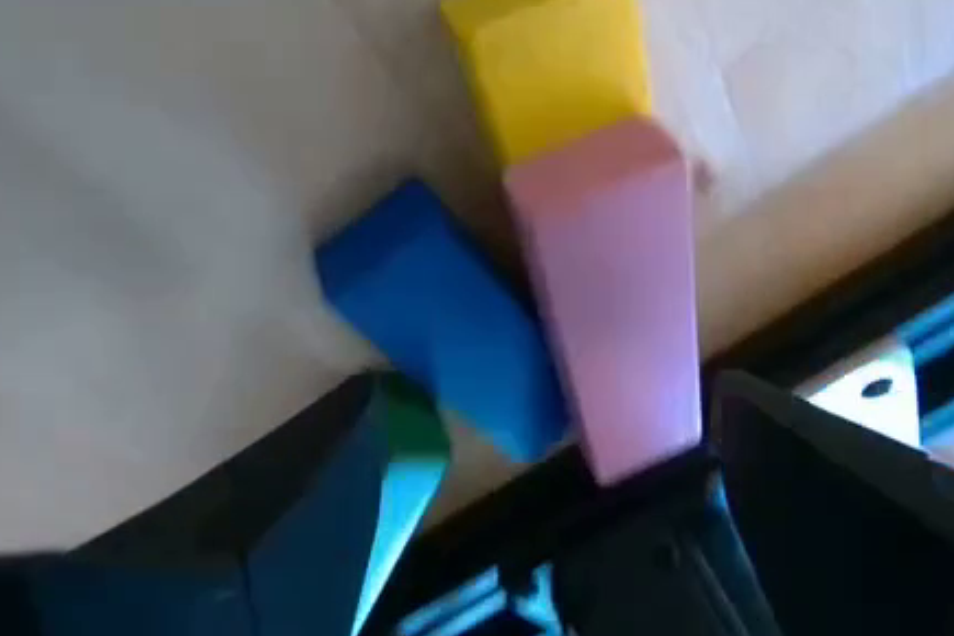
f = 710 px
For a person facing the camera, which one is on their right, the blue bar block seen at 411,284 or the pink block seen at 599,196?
the blue bar block
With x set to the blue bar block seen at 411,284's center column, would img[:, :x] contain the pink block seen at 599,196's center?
no
